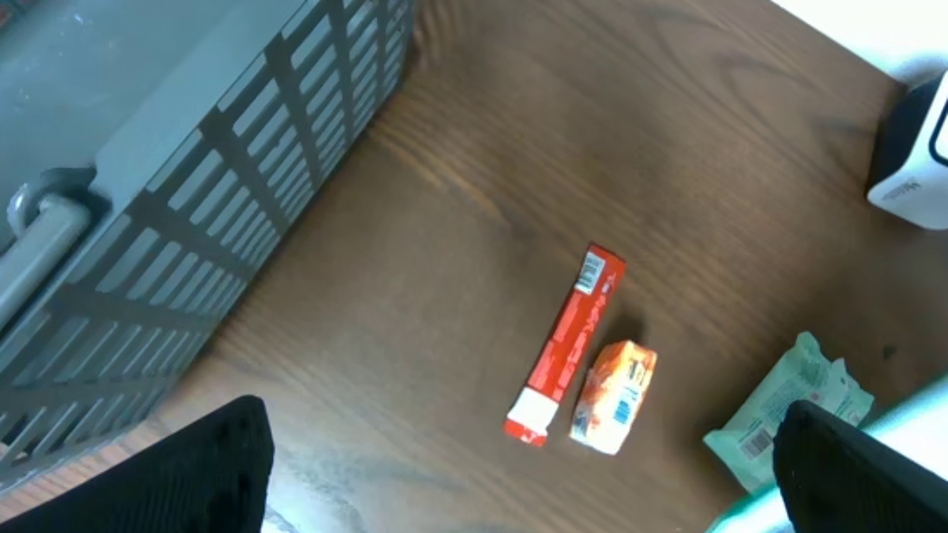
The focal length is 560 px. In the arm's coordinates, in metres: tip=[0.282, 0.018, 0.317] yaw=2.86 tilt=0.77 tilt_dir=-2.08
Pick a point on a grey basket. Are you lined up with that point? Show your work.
Grey basket: pixel (140, 248)
Going straight down, the gripper lands at: (428, 404)
Offset right in the picture ≈ -0.121 m
Offset up in the picture ≈ 0.057 m
Picture right, in the arm's axes = (cos(yaw), sin(yaw)) = (cos(2.86), sin(2.86)) = (-0.961, 0.278)
Picture up, in the arm's axes = (-sin(yaw), cos(yaw)) = (-0.278, -0.961)
Move = offset right × picture right + offset up × picture up = -0.121 × (-0.961, 0.278) + 0.057 × (-0.278, -0.961) = (0.100, -0.088) m
Goal = tip + move = (0.282, 0.018) + (0.100, -0.088) = (0.382, -0.070) m
Length of the move = √(0.100² + (-0.088)²) = 0.133 m
Lined up (within 0.02 m)? 0.133 ≥ 0.02, so no
